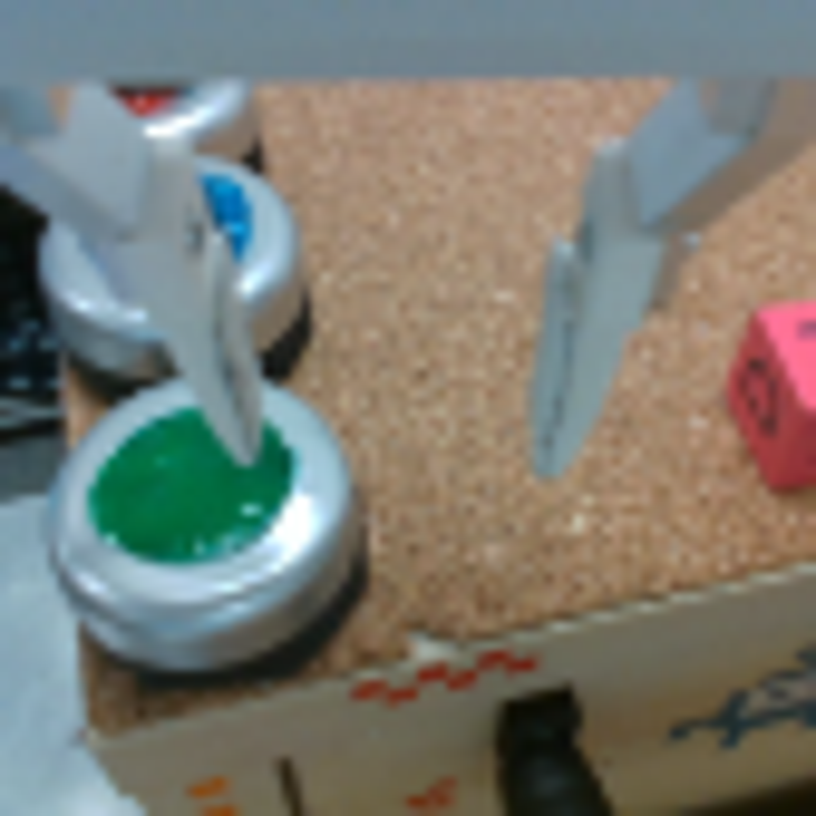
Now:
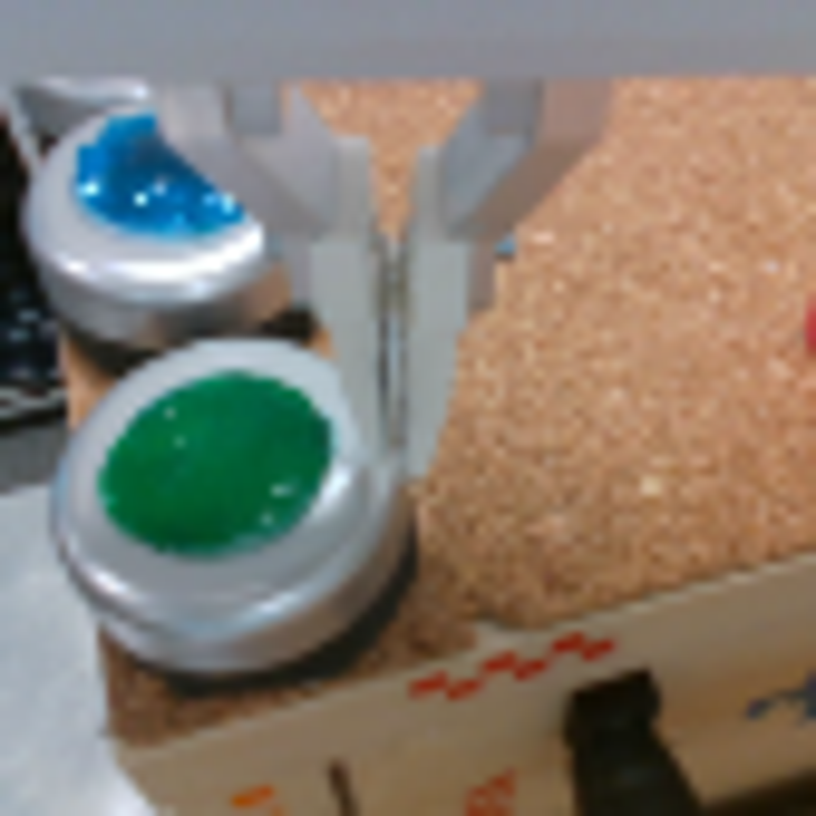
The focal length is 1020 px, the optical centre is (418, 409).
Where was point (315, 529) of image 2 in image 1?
[274, 544]
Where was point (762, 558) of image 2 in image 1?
[670, 589]
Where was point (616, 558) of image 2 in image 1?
[542, 585]
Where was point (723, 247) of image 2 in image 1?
[663, 313]
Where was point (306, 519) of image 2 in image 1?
[266, 536]
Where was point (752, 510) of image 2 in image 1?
[664, 546]
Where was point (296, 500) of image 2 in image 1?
[259, 519]
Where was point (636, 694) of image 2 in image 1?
[559, 710]
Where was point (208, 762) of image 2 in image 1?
[171, 748]
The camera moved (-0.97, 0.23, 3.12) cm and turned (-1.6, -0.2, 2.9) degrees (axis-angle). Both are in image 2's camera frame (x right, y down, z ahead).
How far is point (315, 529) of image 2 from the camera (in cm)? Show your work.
In image 1: (274, 544)
Lens distortion: small
Corrected for the turn = (274, 544) rotated by (1.6, 0.2, -2.9) degrees = (284, 522)
Disparity in x = 284 - 315 = -31 px
Pixels from centre = 284 - 418 = -134 px
Depth = (focal length * move right - pixels from centre * move ahead) / disparity = (1020 * (-0.97) - (-134) * 3.12) / (-31) = (-989.4 - (-418.08)) / (-31) = -571.32 / (-31) = 18.4 cm
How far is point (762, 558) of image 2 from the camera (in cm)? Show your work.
In image 1: (670, 589)
Lens distortion: small
Corrected for the turn = (670, 589) rotated by (1.6, 0.2, -2.9) degrees = (681, 547)
Disparity in x = 681 - 762 = -81 px
Pixels from centre = 681 - 418 = 263 px
Depth = (focal length * move right - pixels from centre * move ahead) / disparity = (1020 * (-0.97) - 263 * 3.12) / (-81) = (-989.4 - 820.56) / (-81) = -1809.96 / (-81) = 22.3 cm
